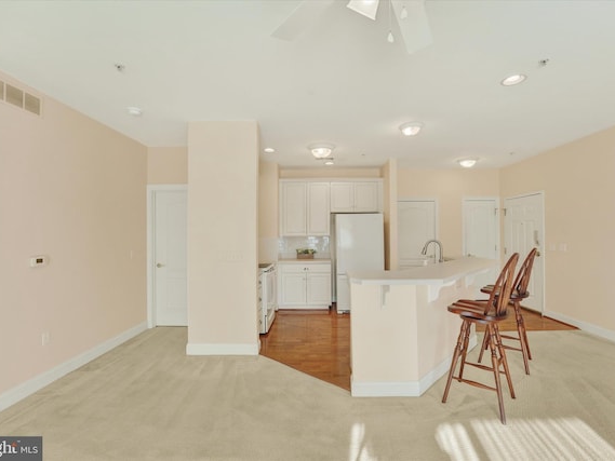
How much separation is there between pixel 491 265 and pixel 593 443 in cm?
149

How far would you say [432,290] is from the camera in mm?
2313

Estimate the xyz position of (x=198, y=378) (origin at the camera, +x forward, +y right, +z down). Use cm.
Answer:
(274, -99, 135)

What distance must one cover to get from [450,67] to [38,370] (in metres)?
4.17

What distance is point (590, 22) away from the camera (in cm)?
171

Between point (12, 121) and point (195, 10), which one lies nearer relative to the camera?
point (195, 10)

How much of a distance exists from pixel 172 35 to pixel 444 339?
10.4ft

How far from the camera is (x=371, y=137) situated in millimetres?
3850

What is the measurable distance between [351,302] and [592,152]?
3890 mm

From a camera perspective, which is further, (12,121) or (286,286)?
(286,286)

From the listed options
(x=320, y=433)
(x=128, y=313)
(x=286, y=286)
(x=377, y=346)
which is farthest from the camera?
(x=286, y=286)

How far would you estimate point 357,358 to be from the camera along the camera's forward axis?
2.36 metres

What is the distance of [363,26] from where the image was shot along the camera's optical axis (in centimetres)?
179

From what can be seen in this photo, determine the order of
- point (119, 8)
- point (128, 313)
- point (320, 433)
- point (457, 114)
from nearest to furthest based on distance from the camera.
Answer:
point (119, 8), point (320, 433), point (457, 114), point (128, 313)

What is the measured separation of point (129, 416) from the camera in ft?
7.17

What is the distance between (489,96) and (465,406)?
263 cm

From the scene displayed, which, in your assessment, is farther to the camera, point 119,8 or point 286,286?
point 286,286

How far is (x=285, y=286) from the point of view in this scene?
5107 mm

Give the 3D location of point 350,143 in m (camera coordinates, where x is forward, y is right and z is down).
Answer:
(4.06, 0.60, -1.20)

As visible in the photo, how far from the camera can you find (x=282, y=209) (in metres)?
5.37

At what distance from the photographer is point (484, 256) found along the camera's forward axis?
558 centimetres

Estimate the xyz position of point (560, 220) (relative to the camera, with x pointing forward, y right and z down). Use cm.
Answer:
(420, 365, -14)

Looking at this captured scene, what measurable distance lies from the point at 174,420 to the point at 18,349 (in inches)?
57.2
